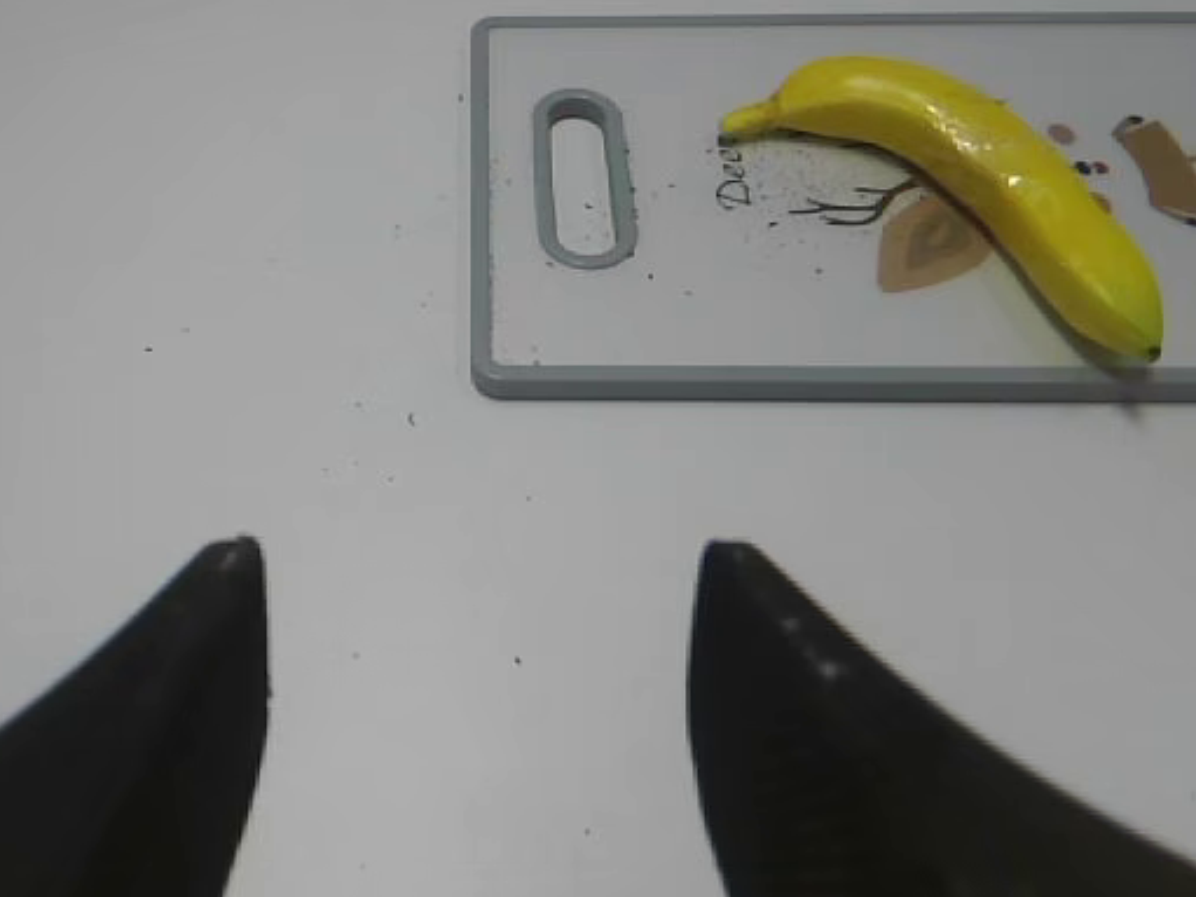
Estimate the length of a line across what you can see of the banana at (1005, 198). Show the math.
Actual size ≈ 16.3 cm
Opposite edges: (787, 77), (1157, 283)
Apparent size = √((1157 − 787)² + (283 − 77)²) = 423 px
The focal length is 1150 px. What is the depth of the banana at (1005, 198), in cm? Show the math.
Distance = focal length × actual size / apparent size = 1150 × 16.3 / 423 = 44.3 cm
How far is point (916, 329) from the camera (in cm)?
43.3
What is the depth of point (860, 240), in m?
0.46
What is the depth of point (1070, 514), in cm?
38.8
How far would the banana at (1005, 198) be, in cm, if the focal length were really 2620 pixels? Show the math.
Distance = focal length × actual size / apparent size = 2620 × 16.3 / 423 = 101.0 cm
